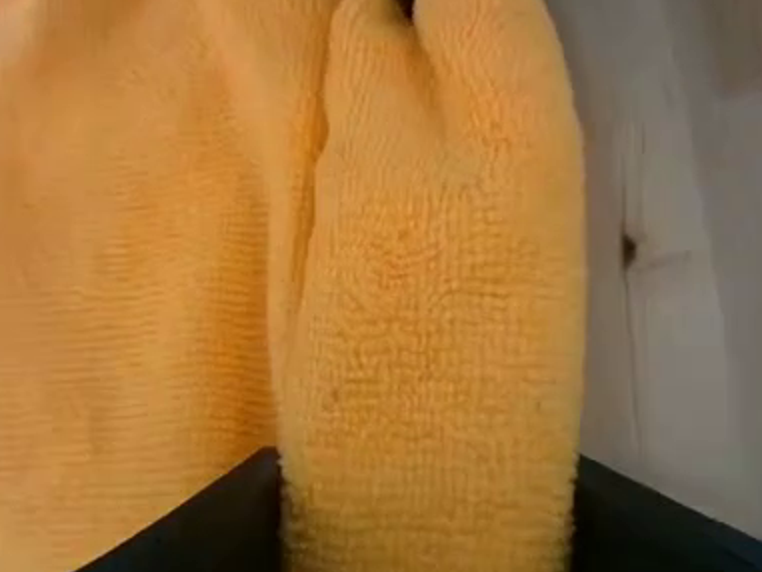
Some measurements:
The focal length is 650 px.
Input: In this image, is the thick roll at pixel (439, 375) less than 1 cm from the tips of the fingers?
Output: No
